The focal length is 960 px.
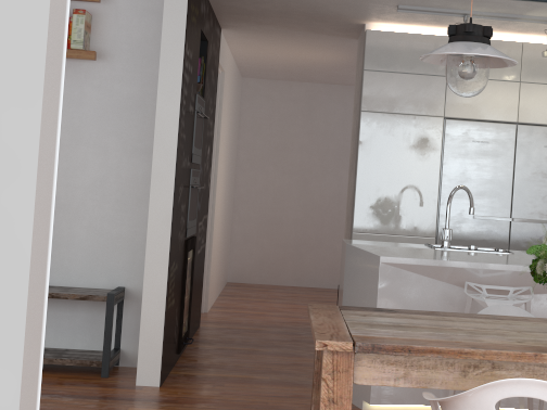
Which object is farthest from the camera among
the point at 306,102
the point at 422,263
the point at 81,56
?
the point at 306,102

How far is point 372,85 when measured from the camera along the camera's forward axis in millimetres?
7186

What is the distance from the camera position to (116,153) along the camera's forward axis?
246 inches

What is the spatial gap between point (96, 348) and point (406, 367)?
11.5ft

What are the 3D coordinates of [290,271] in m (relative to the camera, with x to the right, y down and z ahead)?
(0.21, 0.81, 11.84)

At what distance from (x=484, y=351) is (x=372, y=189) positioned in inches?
163

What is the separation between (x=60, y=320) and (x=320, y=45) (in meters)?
3.63

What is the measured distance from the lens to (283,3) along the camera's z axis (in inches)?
267

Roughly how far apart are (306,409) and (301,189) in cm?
659

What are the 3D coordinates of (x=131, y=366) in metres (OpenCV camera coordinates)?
(-0.90, 1.03, 6.28)

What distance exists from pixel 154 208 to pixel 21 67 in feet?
14.7

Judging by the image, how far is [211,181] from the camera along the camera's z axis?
353 inches

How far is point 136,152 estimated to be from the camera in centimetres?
625

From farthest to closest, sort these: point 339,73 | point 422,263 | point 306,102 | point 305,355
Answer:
point 306,102
point 339,73
point 305,355
point 422,263

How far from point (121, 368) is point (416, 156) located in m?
2.65

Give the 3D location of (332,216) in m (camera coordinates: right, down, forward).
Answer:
(0.73, 0.14, 11.81)

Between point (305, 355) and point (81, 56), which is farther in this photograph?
point (305, 355)

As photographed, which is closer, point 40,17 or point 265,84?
point 40,17

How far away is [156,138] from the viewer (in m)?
5.71

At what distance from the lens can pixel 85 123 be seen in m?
6.26

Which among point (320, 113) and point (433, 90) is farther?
point (320, 113)

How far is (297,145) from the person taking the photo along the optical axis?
11.8m

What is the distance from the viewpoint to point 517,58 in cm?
716
